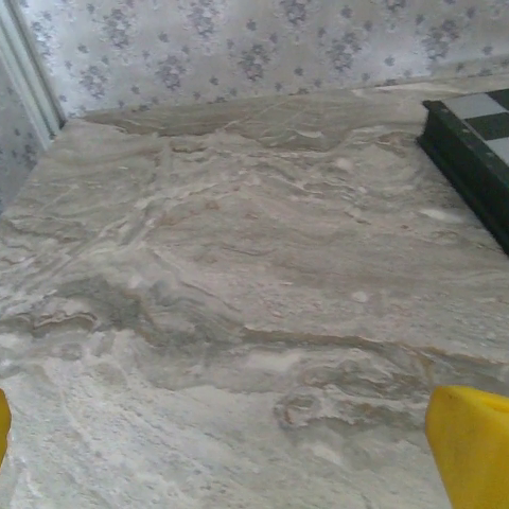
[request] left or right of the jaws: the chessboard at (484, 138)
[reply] Right, that's it.
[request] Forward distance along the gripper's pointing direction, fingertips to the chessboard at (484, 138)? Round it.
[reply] Roughly 29 centimetres.
